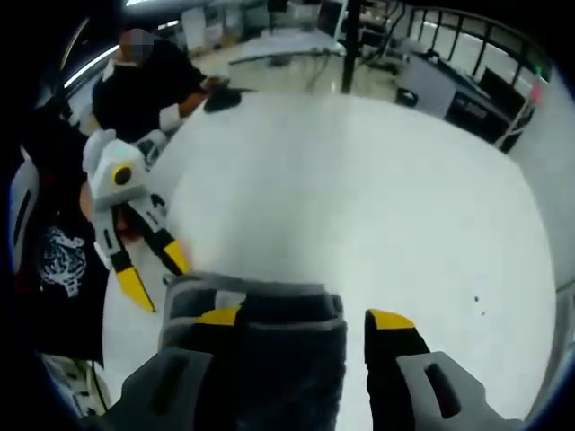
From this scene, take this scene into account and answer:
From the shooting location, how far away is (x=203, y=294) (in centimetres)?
14.7

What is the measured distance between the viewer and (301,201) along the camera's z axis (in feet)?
0.810

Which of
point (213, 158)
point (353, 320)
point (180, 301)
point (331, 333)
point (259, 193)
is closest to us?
point (331, 333)

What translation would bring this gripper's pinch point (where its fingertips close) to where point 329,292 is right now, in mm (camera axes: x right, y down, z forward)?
(21, 17, 68)

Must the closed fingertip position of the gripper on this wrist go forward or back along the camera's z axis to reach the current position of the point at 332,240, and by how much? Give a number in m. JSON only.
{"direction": "forward", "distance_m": 0.095}

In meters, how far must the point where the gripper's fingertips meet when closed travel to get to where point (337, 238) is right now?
0.109

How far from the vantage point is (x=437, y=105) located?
1254 millimetres

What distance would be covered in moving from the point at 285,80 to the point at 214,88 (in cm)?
165.2

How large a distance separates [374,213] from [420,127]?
0.316 m

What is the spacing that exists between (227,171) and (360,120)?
280mm

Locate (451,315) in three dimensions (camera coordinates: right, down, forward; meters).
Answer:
(0.202, 0.120, 0.170)

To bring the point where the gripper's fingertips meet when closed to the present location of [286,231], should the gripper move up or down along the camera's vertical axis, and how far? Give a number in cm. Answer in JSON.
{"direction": "up", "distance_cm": 4.8}

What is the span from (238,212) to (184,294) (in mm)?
128

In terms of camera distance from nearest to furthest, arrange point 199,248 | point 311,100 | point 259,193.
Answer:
point 199,248 < point 259,193 < point 311,100

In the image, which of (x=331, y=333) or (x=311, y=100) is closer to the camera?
(x=331, y=333)

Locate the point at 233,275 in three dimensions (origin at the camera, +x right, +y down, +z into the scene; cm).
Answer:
(-7.5, 5.7, 20.4)

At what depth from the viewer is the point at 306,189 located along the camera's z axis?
0.256m

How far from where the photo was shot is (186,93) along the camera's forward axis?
570 millimetres

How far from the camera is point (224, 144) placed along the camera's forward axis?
30.6 centimetres

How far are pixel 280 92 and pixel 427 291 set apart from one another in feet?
1.698

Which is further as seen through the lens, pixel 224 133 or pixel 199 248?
pixel 224 133

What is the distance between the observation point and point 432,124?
0.362m

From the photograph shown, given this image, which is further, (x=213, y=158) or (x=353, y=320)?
(x=213, y=158)

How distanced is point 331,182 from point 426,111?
7.081 feet

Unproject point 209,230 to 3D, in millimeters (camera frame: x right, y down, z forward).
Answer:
(-116, 7, 229)

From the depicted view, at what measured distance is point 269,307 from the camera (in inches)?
4.99

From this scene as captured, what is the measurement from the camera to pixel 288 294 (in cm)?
13.2
